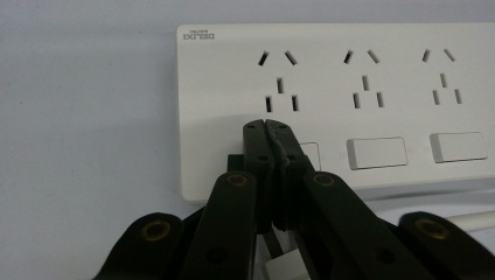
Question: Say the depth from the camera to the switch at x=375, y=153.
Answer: ~118 millimetres

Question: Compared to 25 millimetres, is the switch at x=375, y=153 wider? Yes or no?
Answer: no

